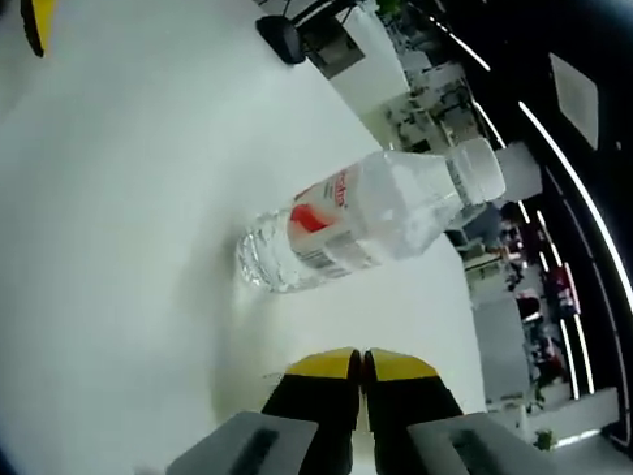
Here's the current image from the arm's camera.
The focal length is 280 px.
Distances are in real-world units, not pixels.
distance from the spot at pixel (347, 284) to the spot at pixel (212, 238) is roughly seventeen centimetres
distance from the spot at pixel (181, 264) to the spot at pixel (207, 178) is roughly seven centimetres
distance from the spot at pixel (267, 165) to the spot at pixel (276, 237) is roughly thirteen centimetres
Of the spot at pixel (212, 238) and the spot at pixel (347, 284), the one with the larger depth is the spot at pixel (347, 284).
Along the camera's viewing axis, the spot at pixel (276, 237) is sixteen centimetres out.
